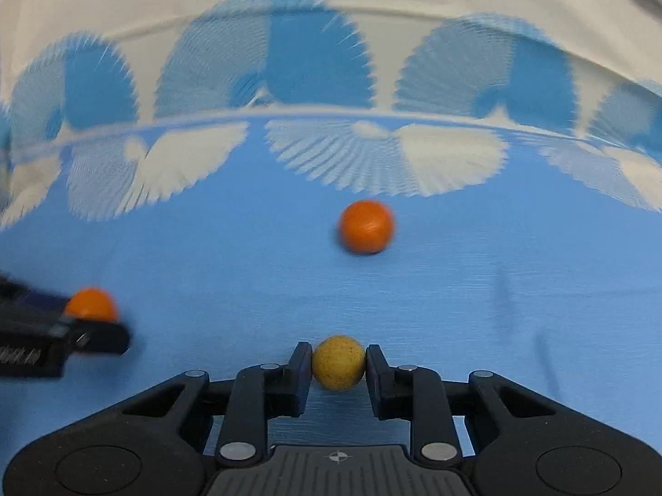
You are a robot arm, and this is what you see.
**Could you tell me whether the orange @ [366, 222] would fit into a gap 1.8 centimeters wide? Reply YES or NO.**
NO.

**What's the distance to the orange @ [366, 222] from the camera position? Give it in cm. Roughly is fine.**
Around 23 centimeters.

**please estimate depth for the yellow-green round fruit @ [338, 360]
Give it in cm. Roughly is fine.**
Around 13 centimeters.

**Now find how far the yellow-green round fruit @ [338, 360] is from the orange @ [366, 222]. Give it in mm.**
Around 119 millimeters.

